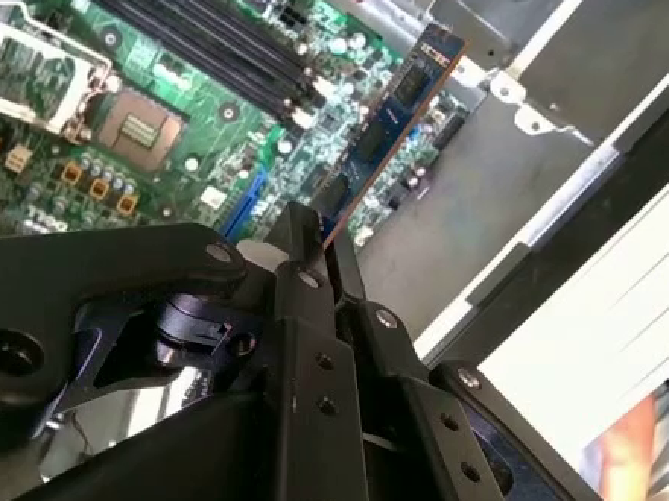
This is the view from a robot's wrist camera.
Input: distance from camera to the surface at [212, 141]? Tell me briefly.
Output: The camera sees the surface at [212, 141] at a depth of 35.5 cm.
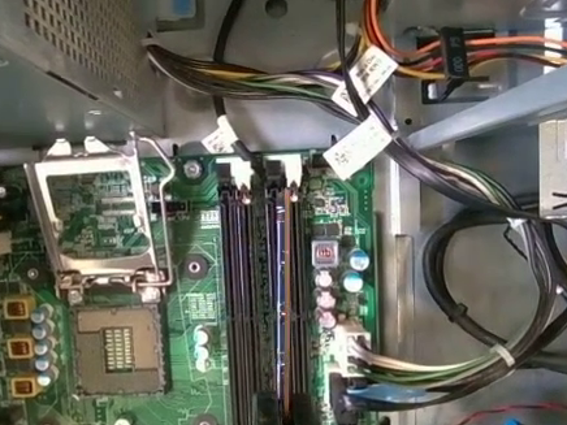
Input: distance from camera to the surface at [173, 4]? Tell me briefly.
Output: The camera sees the surface at [173, 4] at a depth of 23.5 cm.
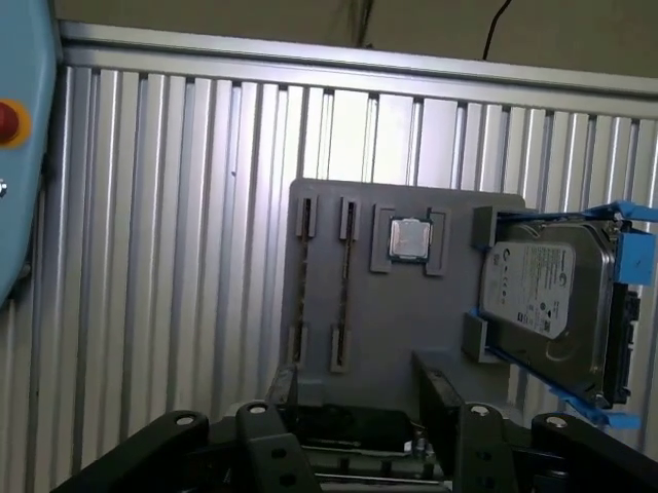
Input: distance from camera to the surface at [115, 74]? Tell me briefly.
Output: The camera sees the surface at [115, 74] at a depth of 34.2 cm.
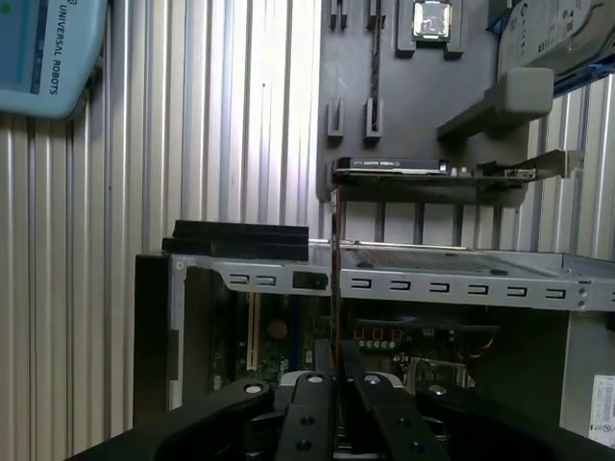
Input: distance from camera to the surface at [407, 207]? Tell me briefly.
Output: The camera sees the surface at [407, 207] at a depth of 38.1 cm.
